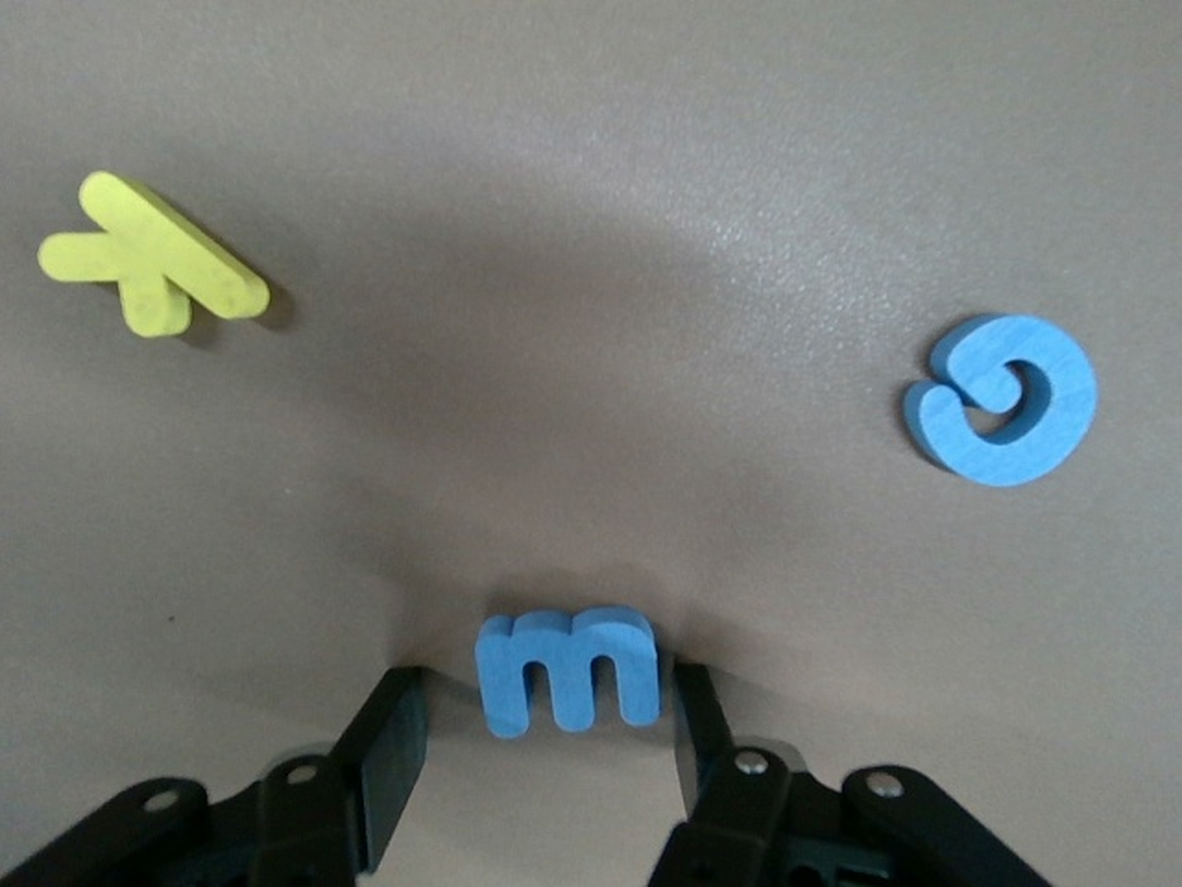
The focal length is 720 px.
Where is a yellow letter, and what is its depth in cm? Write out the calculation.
Position in the image: (152, 278)
Endpoints: (123, 321), (191, 222)
Size in pixels = √((191 - 123)² + (321 - 222)²) = 120 px
Physical size ≈ 2.2 cm
Depth = focal length × physical size / size in pixels = 720 × 2.2 / 120 = 13.2 cm
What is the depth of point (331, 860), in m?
0.088
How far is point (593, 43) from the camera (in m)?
0.124
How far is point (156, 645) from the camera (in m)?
0.149
